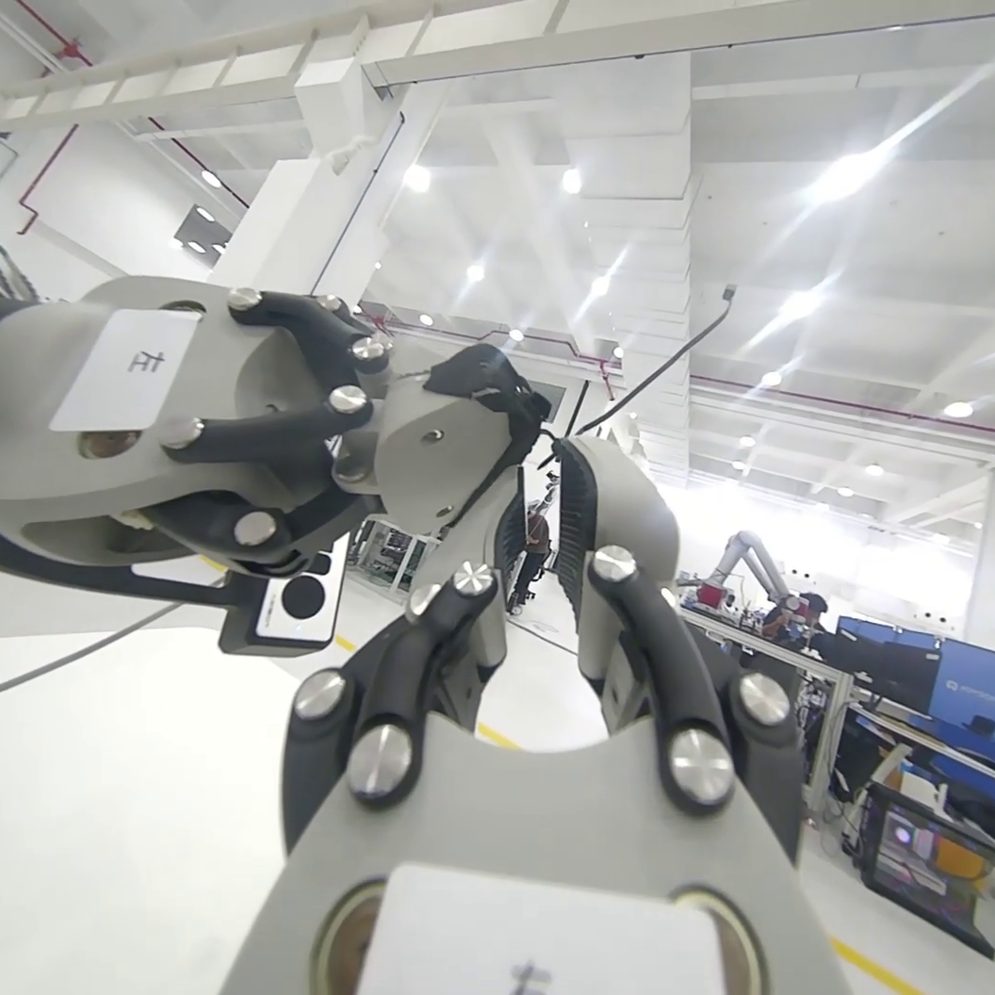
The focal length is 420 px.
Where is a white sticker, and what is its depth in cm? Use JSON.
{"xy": [124, 382], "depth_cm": 10.8}
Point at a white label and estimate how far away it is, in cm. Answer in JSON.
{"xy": [451, 931], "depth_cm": 4.5}
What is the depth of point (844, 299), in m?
3.774
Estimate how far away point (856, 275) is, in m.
3.567
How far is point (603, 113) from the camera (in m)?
2.496
